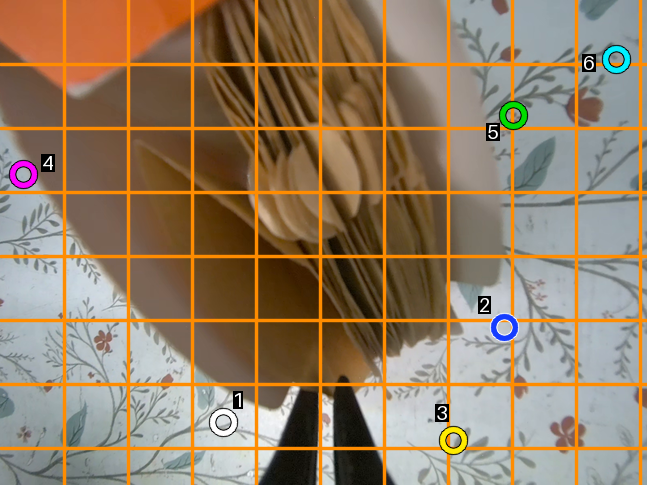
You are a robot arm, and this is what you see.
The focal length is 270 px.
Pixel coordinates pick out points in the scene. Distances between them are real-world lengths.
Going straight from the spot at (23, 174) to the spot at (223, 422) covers nineteen centimetres.
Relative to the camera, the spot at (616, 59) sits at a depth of twelve centimetres.
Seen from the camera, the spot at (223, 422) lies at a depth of sixteen centimetres.
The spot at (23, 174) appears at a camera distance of eighteen centimetres.
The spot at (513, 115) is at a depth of thirteen centimetres.
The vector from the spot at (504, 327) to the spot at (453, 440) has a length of six centimetres.
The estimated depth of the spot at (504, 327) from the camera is fourteen centimetres.
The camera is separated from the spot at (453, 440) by fourteen centimetres.
